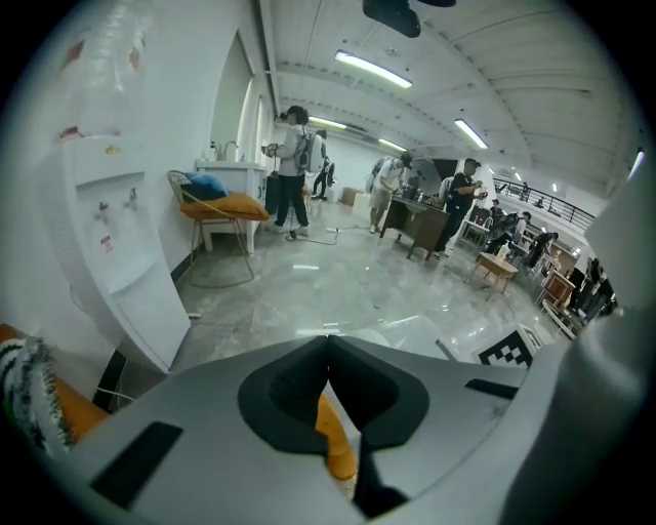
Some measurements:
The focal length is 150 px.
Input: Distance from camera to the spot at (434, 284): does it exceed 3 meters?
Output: No
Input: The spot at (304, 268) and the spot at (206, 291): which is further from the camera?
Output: spot at (304, 268)
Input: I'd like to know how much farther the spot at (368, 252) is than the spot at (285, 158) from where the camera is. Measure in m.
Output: 0.46
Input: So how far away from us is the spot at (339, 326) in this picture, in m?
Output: 0.92
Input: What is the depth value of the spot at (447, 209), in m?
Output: 2.32
